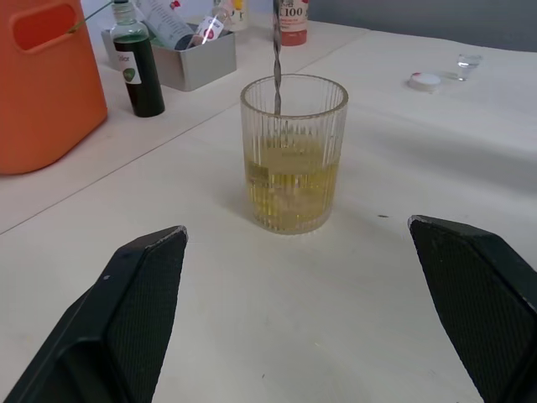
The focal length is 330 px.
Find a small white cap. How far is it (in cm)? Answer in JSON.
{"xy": [422, 81], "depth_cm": 42.6}
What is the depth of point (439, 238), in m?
0.085
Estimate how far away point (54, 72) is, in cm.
29.5
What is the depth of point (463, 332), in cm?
7.4
